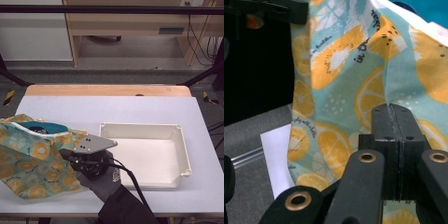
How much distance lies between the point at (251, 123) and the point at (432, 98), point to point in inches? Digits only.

61.0

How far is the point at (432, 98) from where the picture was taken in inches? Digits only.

4.5

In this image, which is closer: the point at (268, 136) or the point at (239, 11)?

point at (239, 11)

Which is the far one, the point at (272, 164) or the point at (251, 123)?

point at (251, 123)

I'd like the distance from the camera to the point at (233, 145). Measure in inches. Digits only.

55.5

